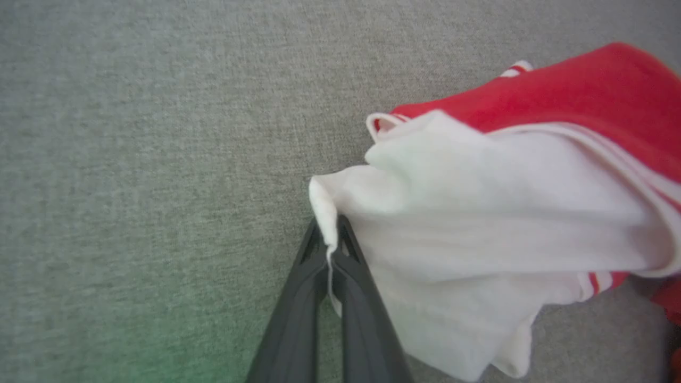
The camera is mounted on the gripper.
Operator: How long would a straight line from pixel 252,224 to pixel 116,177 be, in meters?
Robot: 0.049 m.
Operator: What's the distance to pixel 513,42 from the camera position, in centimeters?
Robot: 15.1 cm.
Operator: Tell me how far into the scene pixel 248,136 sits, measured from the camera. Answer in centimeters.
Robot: 10.0 cm.
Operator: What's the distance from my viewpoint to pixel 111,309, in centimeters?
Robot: 7.6 cm.
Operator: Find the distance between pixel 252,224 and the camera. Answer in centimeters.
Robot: 9.0 cm.
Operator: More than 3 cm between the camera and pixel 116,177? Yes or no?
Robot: Yes.
